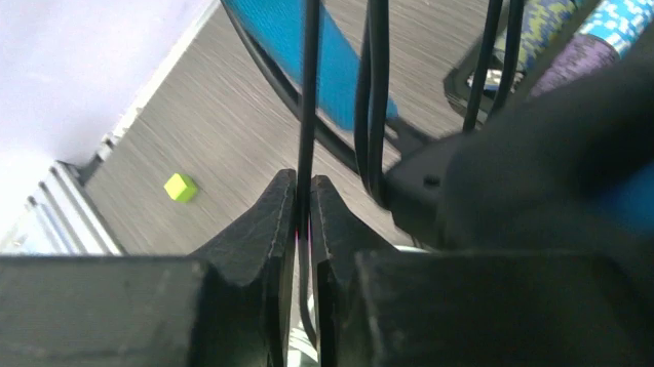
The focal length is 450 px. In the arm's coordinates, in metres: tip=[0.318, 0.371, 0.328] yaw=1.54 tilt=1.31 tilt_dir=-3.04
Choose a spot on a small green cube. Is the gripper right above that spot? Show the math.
Small green cube: pixel (180, 187)
Going straight down, the gripper lands at: (447, 271)
Offset right in the image ≈ -0.307 m
Offset up in the image ≈ 0.112 m
Image right, in the arm's axes = (cos(yaw), sin(yaw)) = (cos(1.54), sin(1.54)) = (0.031, 1.000)
Image up, in the arm's axes = (-sin(yaw), cos(yaw)) = (-1.000, 0.031)
Move = offset right × image right + offset up × image up = -0.307 × (0.031, 1.000) + 0.112 × (-1.000, 0.031) = (-0.122, -0.304) m
Goal = tip + move = (0.318, 0.371) + (-0.122, -0.304) = (0.196, 0.067) m
Distance to move = √((-0.122)² + (-0.304)²) = 0.328 m
Lined up (within 0.02 m)? 0.328 ≥ 0.02, so no
